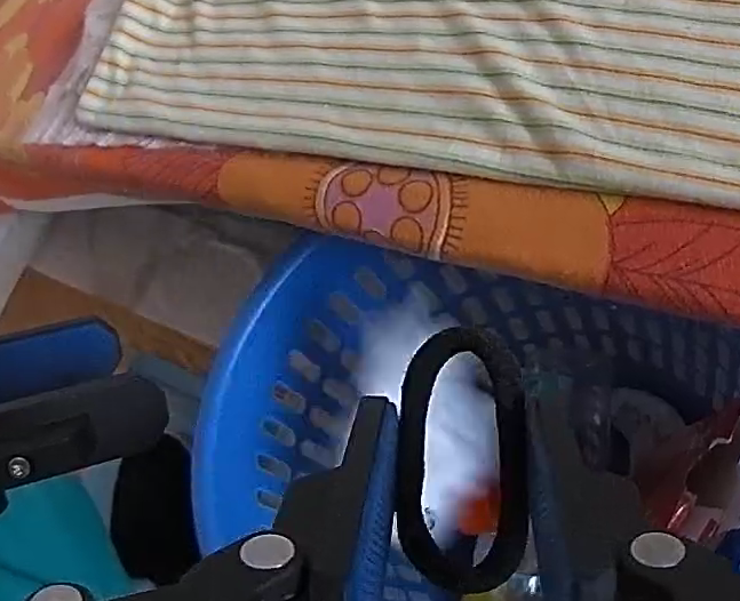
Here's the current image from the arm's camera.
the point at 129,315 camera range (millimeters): 757
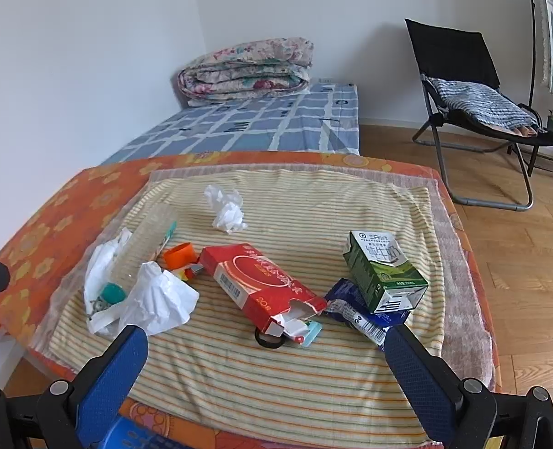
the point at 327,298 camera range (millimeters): 315
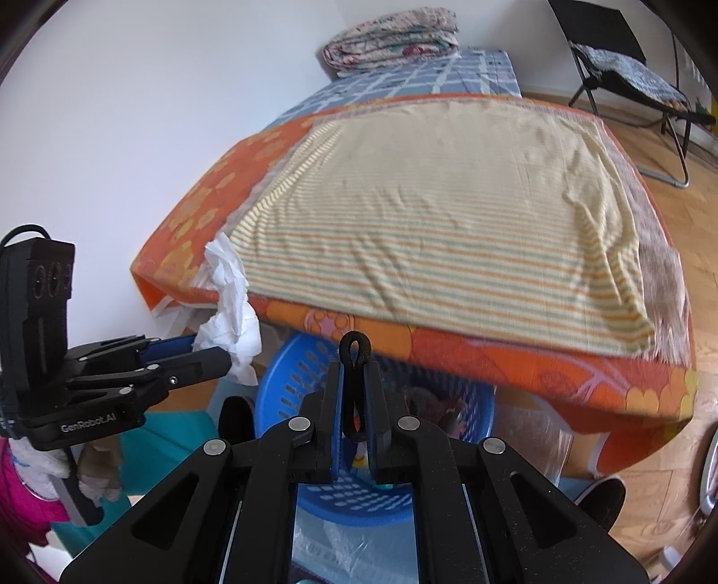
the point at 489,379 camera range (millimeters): 179
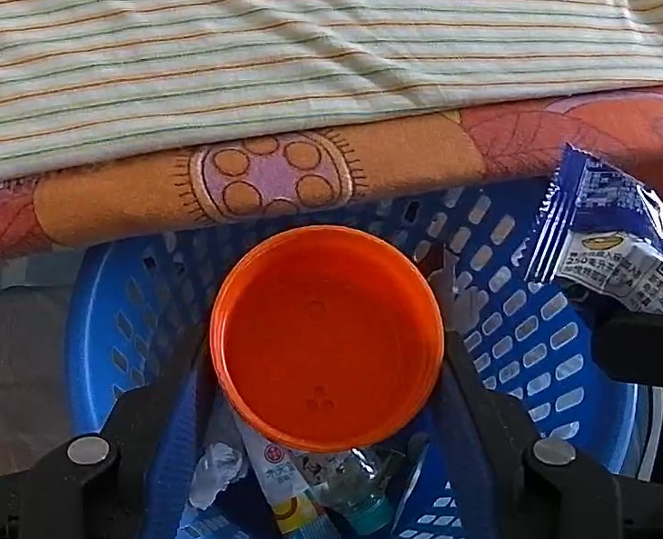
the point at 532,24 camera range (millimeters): 233
